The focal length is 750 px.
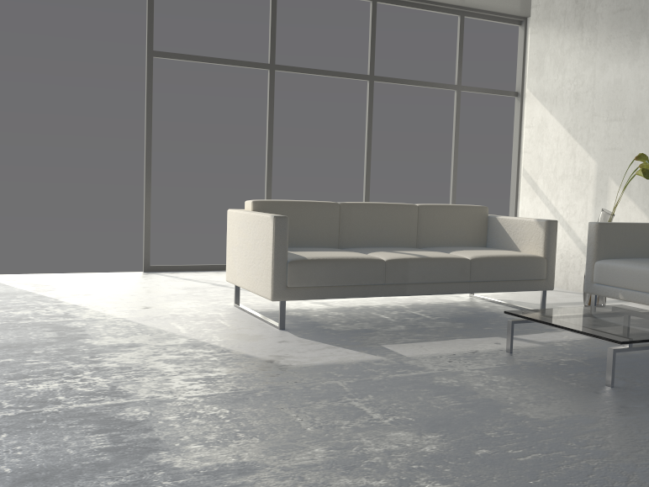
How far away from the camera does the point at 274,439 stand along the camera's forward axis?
2.22 meters

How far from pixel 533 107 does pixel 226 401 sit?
449 centimetres

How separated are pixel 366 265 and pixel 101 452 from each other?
7.12ft

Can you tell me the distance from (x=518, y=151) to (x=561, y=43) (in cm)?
173

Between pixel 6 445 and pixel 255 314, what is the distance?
2176 mm

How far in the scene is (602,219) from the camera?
488 centimetres

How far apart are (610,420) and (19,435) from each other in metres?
1.87

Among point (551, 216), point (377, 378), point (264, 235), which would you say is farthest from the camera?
point (551, 216)

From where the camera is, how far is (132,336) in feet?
11.8

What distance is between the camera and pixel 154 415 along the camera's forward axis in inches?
95.3

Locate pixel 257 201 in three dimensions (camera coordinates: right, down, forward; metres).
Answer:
(-0.39, -0.25, 4.39)

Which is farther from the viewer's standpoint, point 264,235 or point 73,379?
point 264,235

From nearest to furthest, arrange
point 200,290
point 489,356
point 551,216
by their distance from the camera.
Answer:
point 489,356 < point 200,290 < point 551,216

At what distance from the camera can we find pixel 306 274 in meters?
3.88

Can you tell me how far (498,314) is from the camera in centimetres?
454

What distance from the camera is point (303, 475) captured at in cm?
195

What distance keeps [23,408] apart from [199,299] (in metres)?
2.33

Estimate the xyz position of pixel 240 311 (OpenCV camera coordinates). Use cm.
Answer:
(-49, 40, 439)

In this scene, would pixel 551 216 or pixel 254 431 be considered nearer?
pixel 254 431

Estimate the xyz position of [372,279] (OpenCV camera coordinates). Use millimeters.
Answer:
(264, 197, 4049)

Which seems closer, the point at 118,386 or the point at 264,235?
the point at 118,386

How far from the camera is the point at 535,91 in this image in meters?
6.17

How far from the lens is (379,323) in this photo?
414cm
